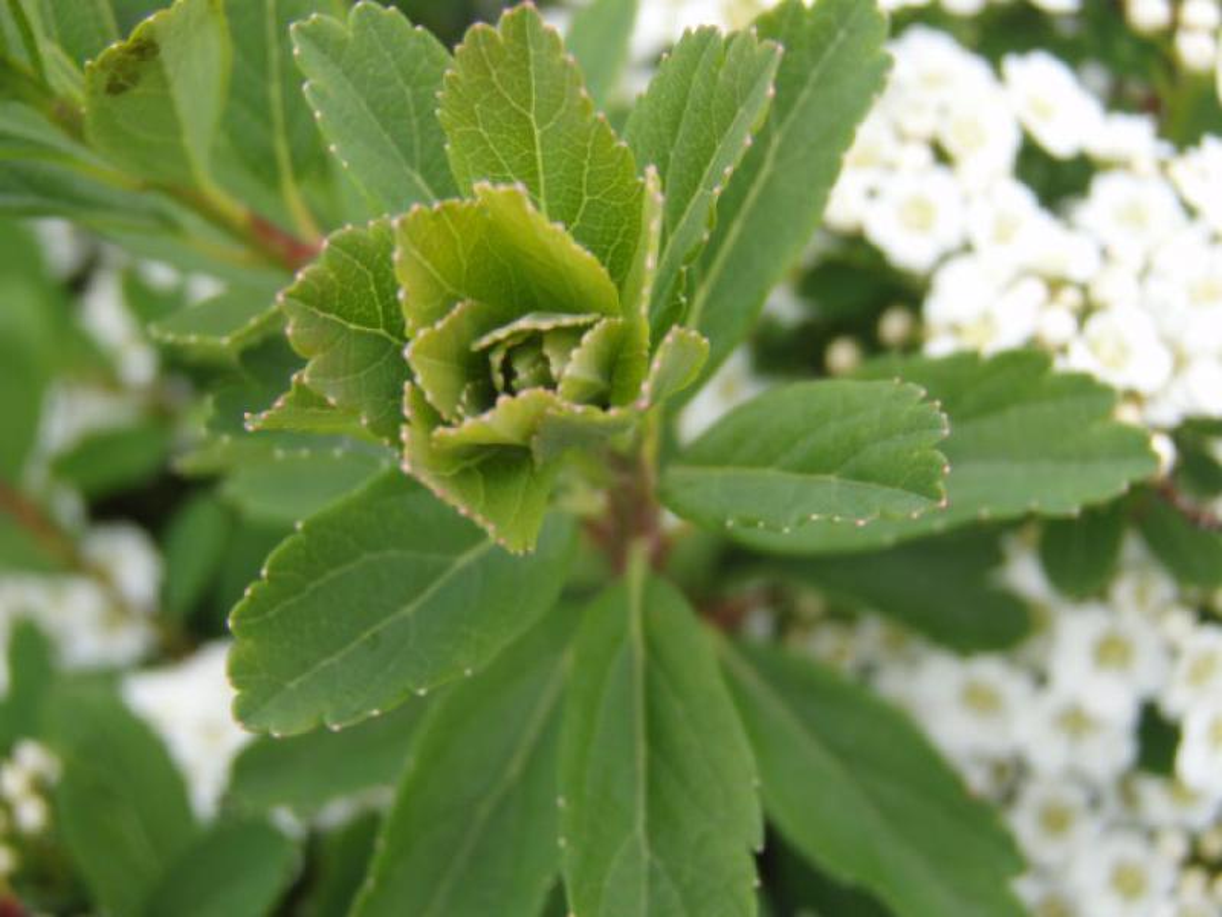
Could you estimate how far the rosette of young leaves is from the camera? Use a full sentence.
Looking through the camera, the rosette of young leaves is about 5 inches away.
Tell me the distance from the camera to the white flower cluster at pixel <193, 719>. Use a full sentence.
The distance between the camera and the white flower cluster at pixel <193, 719> comes out to 9 inches.
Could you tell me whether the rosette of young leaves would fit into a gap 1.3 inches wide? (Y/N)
Y.
